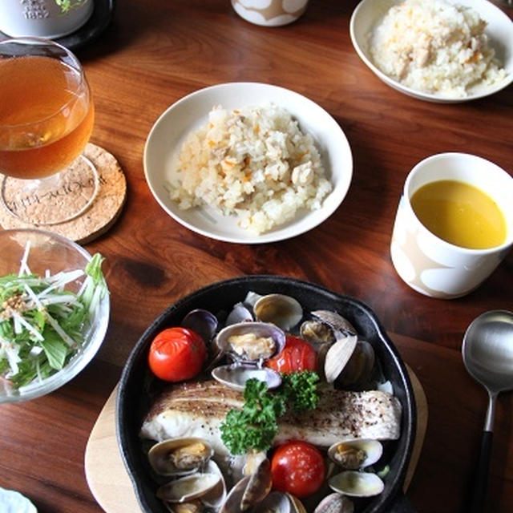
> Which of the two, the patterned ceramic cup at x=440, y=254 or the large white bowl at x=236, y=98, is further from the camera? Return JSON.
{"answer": "large white bowl"}
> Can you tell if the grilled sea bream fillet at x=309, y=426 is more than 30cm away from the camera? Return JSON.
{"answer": true}
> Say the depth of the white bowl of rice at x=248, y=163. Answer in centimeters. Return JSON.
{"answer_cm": 75.0}
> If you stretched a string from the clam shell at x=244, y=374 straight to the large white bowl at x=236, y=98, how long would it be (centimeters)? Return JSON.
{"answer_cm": 25.6}
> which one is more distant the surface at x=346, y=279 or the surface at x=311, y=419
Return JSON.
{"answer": "surface at x=346, y=279"}
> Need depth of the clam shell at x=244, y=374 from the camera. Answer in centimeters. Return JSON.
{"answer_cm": 63.8}
